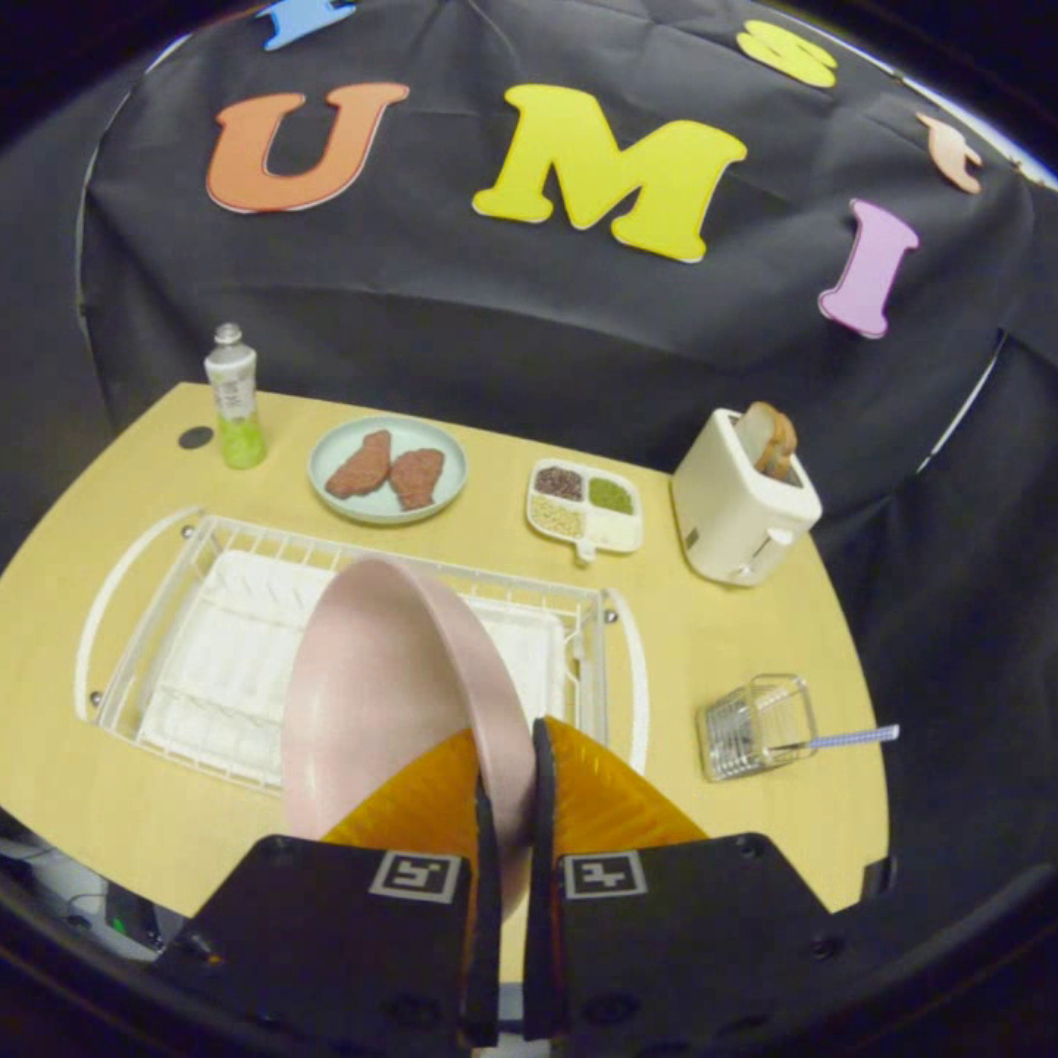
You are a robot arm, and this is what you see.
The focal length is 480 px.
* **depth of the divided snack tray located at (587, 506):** 64 centimetres.
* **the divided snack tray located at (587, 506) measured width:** 17 centimetres.
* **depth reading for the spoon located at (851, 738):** 30 centimetres.
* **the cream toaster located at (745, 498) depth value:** 51 centimetres.
